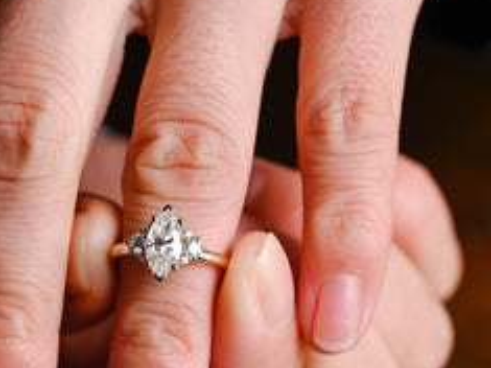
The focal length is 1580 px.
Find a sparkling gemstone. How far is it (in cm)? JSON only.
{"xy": [164, 243], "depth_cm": 24.5}
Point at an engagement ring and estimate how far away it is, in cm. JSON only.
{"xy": [166, 245], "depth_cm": 24.5}
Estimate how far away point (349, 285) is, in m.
0.251
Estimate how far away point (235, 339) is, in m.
0.249
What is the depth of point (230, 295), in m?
0.247
